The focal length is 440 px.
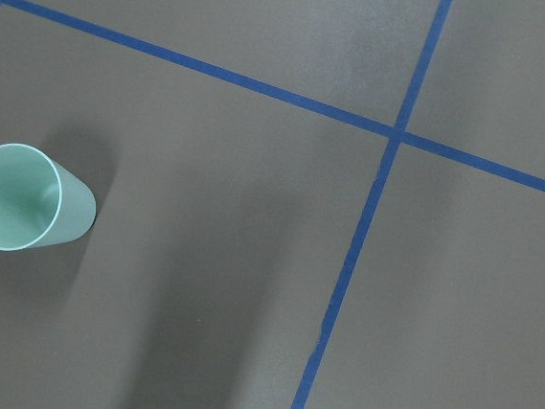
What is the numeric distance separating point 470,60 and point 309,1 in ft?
0.515

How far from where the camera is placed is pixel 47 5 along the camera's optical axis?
42.5cm

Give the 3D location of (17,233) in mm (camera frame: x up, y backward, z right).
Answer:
(-24, -361, -211)

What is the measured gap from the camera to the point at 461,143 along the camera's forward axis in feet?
1.299

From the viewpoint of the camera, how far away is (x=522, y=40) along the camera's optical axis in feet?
1.335

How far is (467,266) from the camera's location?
0.382 metres

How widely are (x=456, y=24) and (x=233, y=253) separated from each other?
0.292 meters

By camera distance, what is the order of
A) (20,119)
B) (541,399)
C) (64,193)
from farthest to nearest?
1. (20,119)
2. (541,399)
3. (64,193)

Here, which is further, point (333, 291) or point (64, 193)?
point (333, 291)

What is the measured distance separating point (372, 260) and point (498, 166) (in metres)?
0.139

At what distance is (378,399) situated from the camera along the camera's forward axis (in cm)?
36.9

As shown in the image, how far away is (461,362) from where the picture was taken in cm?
37.1

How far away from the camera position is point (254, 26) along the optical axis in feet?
1.364

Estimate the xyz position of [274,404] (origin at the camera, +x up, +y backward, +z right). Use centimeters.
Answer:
(-16.9, -37.0, 0.2)

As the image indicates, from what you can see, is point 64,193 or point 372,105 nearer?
point 64,193

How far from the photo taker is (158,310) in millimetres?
383

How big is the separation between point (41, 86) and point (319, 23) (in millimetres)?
267

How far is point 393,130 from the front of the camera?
0.399 m

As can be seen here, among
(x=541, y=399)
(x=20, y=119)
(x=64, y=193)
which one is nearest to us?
(x=64, y=193)

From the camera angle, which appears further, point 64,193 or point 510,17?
point 510,17

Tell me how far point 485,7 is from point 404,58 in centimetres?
9.0

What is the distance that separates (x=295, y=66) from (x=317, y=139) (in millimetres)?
72

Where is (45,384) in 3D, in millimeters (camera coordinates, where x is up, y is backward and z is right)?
(-157, -377, -197)
